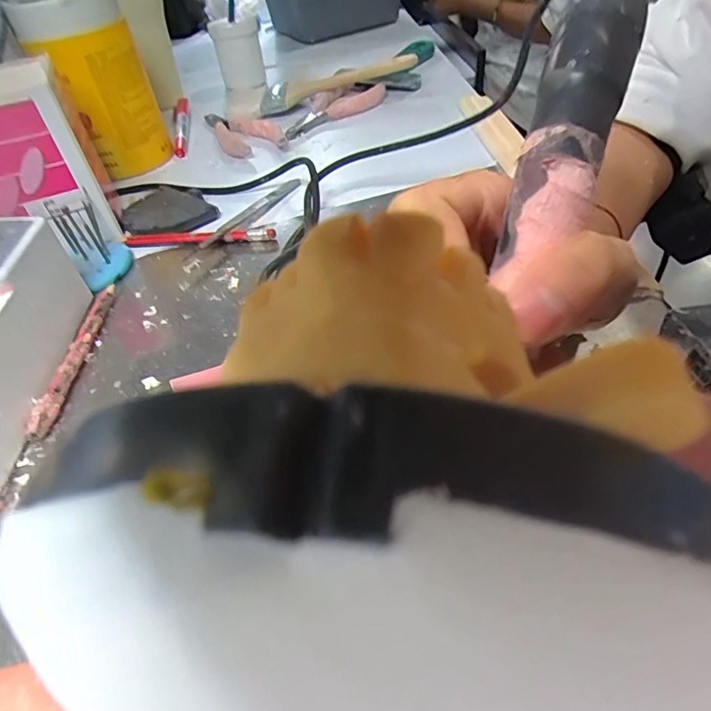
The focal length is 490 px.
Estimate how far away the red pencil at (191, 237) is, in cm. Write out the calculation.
Edges: (124, 241), (276, 234)
True size across the view ≈ 10.7 cm
Size in pixels = √((276 − 124)² + (241 − 234)²) = 152 px
Distance = focal length × true size ÷ size in pixels = 490 × 10.7 ÷ 152 = 34.5 cm
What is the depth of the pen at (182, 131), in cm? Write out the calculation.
Edges: (181, 97), (181, 158)
True size across the view ≈ 6.3 cm
Size in pixels = 158 − 97 = 61 px
Distance = focal length × true size ÷ size in pixels = 490 × 6.3 ÷ 61 = 50.6 cm
